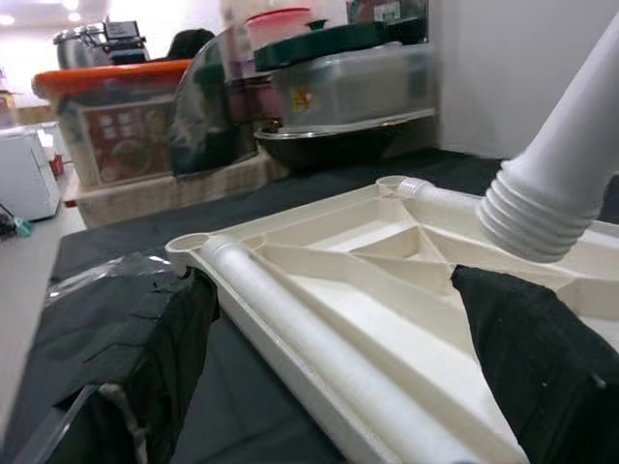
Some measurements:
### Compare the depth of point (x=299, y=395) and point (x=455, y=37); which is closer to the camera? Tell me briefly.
It looks like point (x=299, y=395) is nearer.

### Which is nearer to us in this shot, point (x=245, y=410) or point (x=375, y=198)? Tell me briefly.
Point (x=245, y=410), I think.

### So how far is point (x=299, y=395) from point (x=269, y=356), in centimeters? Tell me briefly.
Somewhere around 4.3 centimetres.

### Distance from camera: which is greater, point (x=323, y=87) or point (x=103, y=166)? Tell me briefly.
I think point (x=103, y=166).

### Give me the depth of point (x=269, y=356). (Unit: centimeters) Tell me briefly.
29.1 centimetres from the camera.

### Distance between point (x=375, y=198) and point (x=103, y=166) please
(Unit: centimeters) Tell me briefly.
Best guess: 73.1 centimetres.

